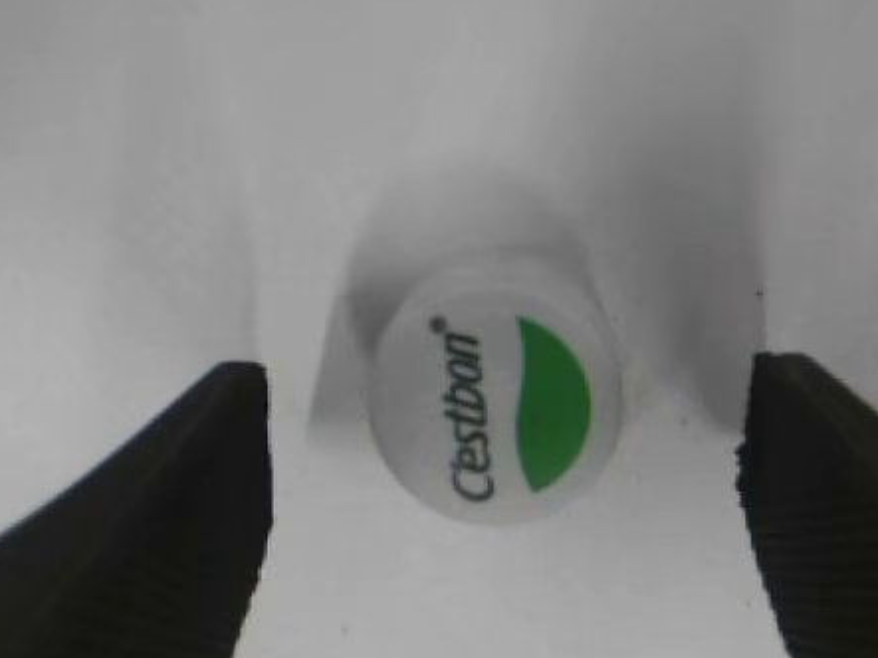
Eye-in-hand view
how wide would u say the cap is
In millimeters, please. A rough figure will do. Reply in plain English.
The true width of the cap is 29 mm.
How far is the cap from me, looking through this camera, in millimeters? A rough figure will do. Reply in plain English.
In camera coordinates, the cap has a depth of 109 mm.
